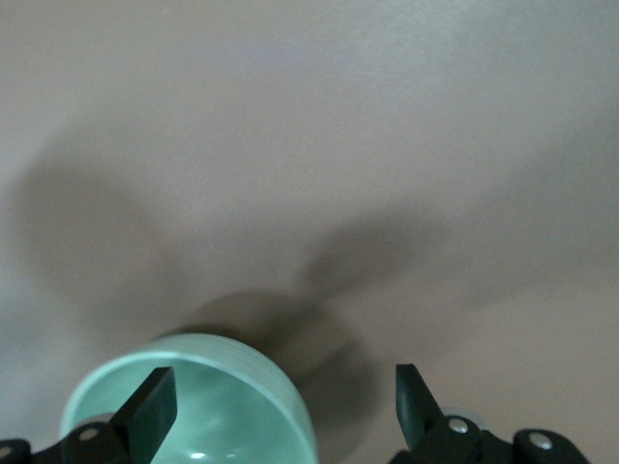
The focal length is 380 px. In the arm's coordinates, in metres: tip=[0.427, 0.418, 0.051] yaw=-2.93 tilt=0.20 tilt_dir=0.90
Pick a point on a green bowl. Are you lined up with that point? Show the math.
Green bowl: at (242, 410)
Where the gripper would land: (306, 313)
Gap right in the picture ≈ -0.034 m
Gap up in the picture ≈ -0.051 m
Picture right, in the arm's axes = (cos(yaw), sin(yaw)) = (cos(-2.93), sin(-2.93)) = (-0.978, -0.210)
Picture up, in the arm's axes = (-sin(yaw), cos(yaw)) = (0.210, -0.978)
Move = gap right × picture right + gap up × picture up = -0.034 × (-0.978, -0.210) + (-0.051) × (0.210, -0.978) = (0.023, 0.057) m
Goal = tip + move = (0.427, 0.418) + (0.023, 0.057) = (0.450, 0.475) m
Distance to move = √(0.023² + 0.057²) = 0.061 m
Lined up (within 0.02 m)? 0.061 ≥ 0.02, so no
